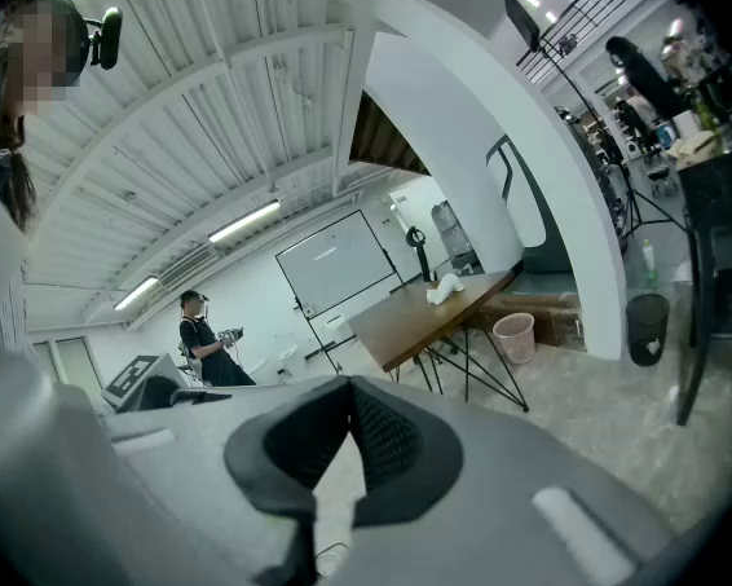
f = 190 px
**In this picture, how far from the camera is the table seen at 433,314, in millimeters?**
I'd say 719 millimeters.

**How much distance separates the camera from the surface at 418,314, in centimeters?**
Close to 81.2 centimeters.

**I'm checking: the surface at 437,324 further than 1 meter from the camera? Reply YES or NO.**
NO.

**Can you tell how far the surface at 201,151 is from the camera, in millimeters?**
About 1311 millimeters.

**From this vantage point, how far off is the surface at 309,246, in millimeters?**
Close to 2244 millimeters.

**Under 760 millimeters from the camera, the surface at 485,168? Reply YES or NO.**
NO.

